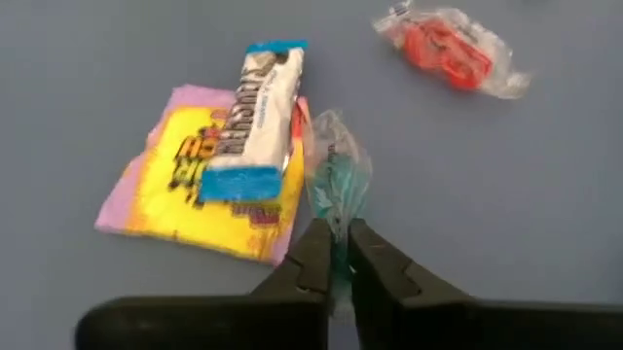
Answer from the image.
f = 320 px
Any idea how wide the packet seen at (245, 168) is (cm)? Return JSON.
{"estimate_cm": 2.8}
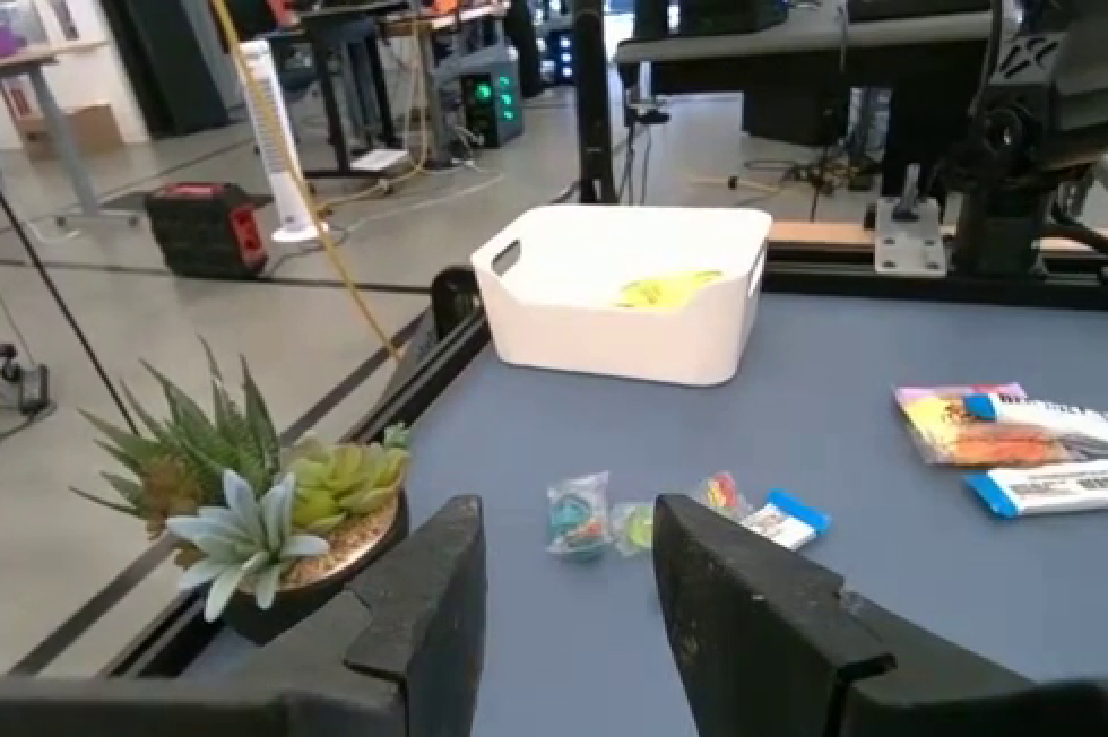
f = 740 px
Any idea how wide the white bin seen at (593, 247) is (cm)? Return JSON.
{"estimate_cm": 18.7}
